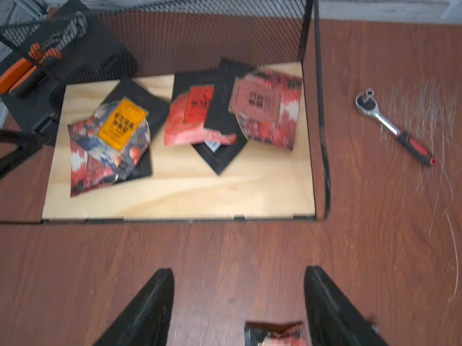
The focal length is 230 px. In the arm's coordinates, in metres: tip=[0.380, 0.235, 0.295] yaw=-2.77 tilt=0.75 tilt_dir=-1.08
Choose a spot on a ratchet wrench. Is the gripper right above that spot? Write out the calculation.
Ratchet wrench: at (366, 104)
Where the gripper would land: (261, 238)
Gap right in the picture ≈ 0.183 m
Gap up in the picture ≈ 0.208 m
Picture right, in the arm's axes = (cos(yaw), sin(yaw)) = (cos(-2.77), sin(-2.77)) = (-0.932, -0.363)
Picture up, in the arm's axes = (-sin(yaw), cos(yaw)) = (0.363, -0.932)
Move = gap right · picture right + gap up · picture up = 0.183 · (-0.932, -0.363) + 0.208 · (0.363, -0.932) = (-0.095, -0.260) m
New position = tip + move = (0.380, 0.235) + (-0.095, -0.260) = (0.285, -0.025) m
Length of the move = √((-0.095)² + (-0.260)²) = 0.277 m
Lined up (within 0.02 m)? 0.277 ≥ 0.02, so no
